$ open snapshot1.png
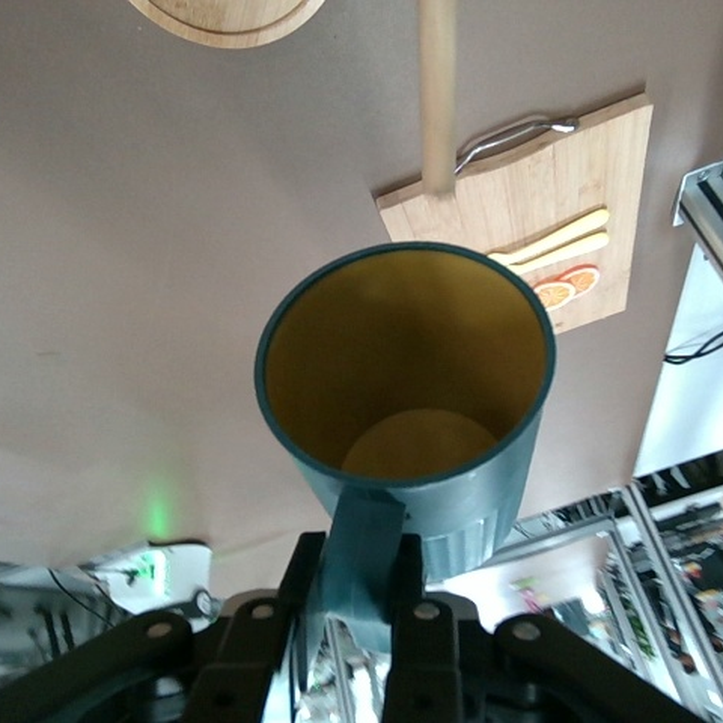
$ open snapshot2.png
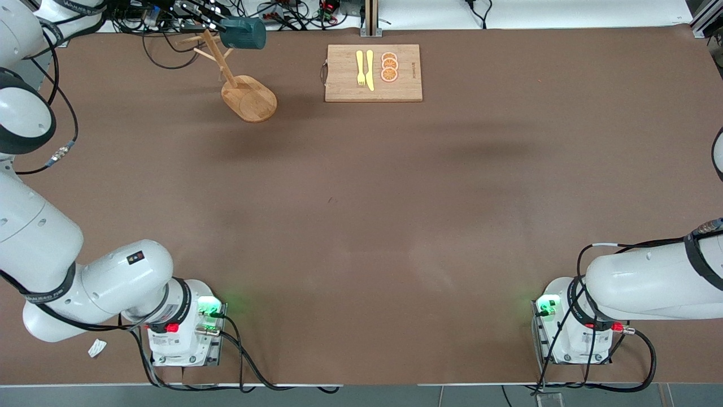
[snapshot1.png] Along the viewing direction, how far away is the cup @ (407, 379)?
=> 9.1 in
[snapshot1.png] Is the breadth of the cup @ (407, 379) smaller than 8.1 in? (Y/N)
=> Y
